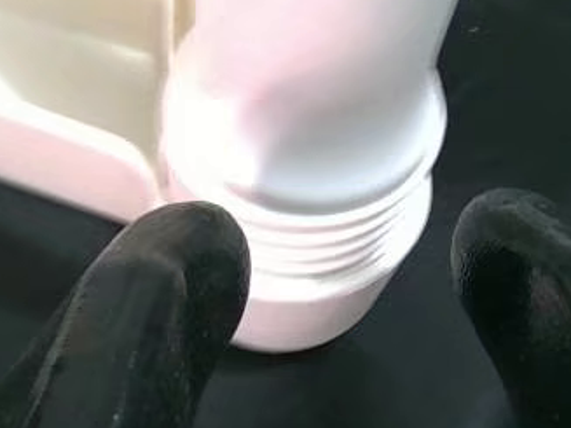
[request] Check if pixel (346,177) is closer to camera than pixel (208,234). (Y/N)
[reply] N
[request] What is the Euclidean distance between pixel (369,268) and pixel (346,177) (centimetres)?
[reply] 2.2
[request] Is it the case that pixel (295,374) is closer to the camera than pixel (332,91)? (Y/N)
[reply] N
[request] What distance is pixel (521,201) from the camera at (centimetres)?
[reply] 9.1
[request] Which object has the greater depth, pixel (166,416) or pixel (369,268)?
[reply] pixel (369,268)
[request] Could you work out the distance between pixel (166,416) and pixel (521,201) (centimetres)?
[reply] 5.2
